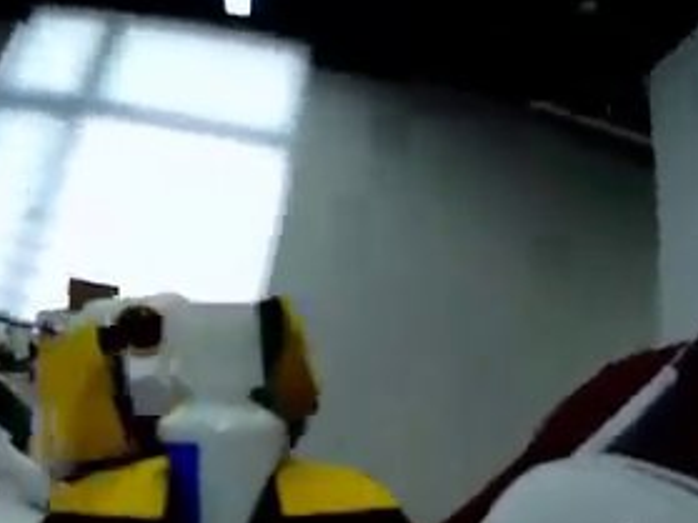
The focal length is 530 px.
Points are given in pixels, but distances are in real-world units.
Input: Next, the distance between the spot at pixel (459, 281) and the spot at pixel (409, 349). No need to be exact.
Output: Between the spot at pixel (459, 281) and the spot at pixel (409, 349), the distance is 0.4 metres.
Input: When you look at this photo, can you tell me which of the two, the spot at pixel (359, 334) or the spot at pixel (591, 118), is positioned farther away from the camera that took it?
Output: Between the spot at pixel (359, 334) and the spot at pixel (591, 118), the one lying at greater depth is the spot at pixel (591, 118).
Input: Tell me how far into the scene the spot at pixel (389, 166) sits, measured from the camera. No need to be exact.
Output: The z-distance from the camera to the spot at pixel (389, 166) is 2.6 metres.
